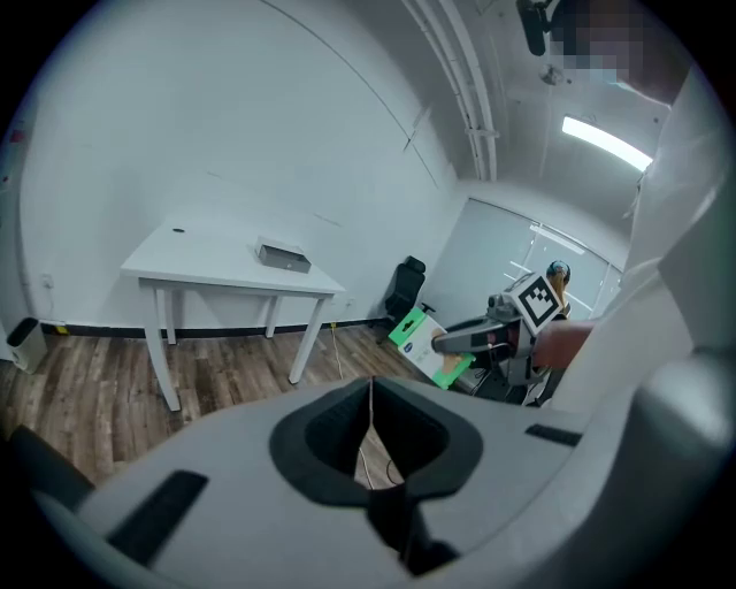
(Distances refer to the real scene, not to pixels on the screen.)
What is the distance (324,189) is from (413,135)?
1082 millimetres

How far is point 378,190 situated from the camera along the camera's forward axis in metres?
1.386

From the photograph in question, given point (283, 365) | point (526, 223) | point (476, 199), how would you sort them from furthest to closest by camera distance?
point (476, 199), point (526, 223), point (283, 365)

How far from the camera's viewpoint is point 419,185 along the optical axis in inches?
67.60

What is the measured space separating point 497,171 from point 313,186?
2.593m

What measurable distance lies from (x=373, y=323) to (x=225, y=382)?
1.872 meters

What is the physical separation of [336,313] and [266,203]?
48.71 inches

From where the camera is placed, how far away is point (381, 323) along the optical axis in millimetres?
2566

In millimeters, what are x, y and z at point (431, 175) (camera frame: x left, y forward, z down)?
(-742, 1775, -1406)

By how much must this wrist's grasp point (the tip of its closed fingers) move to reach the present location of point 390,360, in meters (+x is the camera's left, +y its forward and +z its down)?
(-0.223, 1.732, 0.697)

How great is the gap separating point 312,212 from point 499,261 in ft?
7.315

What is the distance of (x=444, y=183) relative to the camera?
6.721 ft

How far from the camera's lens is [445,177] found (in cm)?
200.1

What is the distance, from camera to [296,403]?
0.070m

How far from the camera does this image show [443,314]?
2.341 metres

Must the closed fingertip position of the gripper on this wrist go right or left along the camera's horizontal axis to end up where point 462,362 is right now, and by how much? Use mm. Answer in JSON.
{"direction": "right", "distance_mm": 135}

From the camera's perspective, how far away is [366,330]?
2213mm

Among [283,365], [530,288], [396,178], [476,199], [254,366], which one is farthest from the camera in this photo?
[476,199]

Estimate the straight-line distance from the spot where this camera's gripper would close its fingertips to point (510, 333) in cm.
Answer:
20.4

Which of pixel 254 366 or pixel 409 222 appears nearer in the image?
pixel 254 366

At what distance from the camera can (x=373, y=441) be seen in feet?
2.882

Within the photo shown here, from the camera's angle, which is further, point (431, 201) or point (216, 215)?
point (431, 201)

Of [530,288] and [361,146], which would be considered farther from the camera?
[361,146]

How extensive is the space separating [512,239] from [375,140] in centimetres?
199.7

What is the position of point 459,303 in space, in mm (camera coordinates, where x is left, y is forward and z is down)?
(-1223, 2207, 137)

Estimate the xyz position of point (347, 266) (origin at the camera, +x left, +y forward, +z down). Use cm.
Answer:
(20.2, 159.8, -25.1)

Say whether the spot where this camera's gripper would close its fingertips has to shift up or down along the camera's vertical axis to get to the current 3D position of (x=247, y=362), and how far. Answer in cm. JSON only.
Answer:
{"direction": "down", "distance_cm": 41.3}
